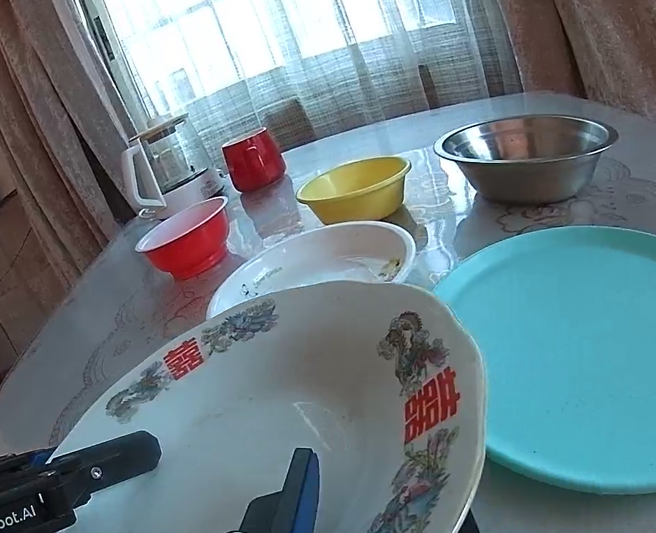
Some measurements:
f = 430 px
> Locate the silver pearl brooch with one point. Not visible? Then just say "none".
none
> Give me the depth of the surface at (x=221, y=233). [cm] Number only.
45.5
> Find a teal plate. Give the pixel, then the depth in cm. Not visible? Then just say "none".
(x=613, y=349), 18.2cm
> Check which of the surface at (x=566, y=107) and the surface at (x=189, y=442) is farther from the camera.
surface at (x=566, y=107)
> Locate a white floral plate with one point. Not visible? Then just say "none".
(x=326, y=265)
